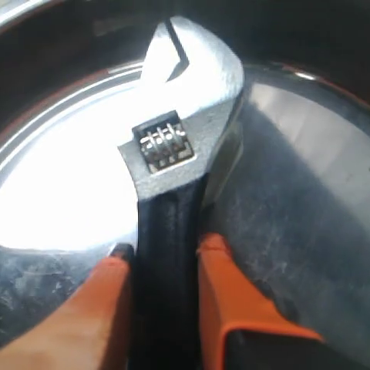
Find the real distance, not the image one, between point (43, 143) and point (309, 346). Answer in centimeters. Looks like 12.0 centimeters.
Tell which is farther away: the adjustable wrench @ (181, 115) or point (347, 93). Point (347, 93) is the farther one.
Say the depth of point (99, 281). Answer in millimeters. Roughly 92 millimeters from the viewpoint.
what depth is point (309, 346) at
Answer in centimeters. Estimated at 7.1 centimeters.
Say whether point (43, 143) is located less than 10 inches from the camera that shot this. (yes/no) yes
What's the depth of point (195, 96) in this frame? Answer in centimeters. Looks like 9.5 centimeters.
